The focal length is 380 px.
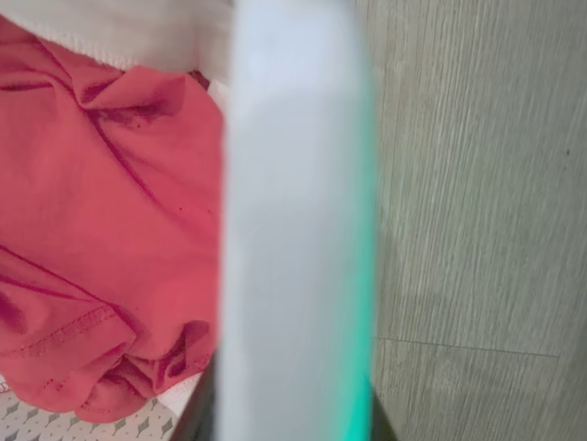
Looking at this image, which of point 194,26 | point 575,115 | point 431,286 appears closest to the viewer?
point 194,26

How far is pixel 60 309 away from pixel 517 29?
243 mm

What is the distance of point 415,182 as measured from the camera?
20.6cm

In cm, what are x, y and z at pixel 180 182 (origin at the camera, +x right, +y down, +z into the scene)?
(-4.8, -1.6, 15.6)

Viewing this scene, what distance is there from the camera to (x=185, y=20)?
0.141 metres

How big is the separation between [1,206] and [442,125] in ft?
0.677

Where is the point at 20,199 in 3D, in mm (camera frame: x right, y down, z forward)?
(-110, -8, 146)

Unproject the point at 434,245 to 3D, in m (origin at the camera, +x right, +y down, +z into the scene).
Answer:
(0.079, 0.014, 0.212)

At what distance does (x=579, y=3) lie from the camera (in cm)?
17.2

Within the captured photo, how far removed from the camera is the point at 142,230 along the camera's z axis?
154mm

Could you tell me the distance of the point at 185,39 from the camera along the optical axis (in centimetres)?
14.6

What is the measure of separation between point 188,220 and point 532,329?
0.205m

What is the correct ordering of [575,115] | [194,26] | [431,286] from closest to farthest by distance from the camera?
[194,26]
[575,115]
[431,286]

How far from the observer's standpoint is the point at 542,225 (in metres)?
0.198

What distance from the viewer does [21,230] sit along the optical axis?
0.150 m

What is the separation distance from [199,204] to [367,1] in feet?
0.438

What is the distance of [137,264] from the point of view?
6.25 inches

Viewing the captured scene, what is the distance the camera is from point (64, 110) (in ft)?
0.481

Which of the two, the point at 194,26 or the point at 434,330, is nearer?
the point at 194,26

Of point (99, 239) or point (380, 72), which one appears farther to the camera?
point (380, 72)

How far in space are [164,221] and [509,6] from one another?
7.35 inches

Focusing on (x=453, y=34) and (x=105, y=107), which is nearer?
(x=105, y=107)

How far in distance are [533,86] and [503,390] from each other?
0.183m
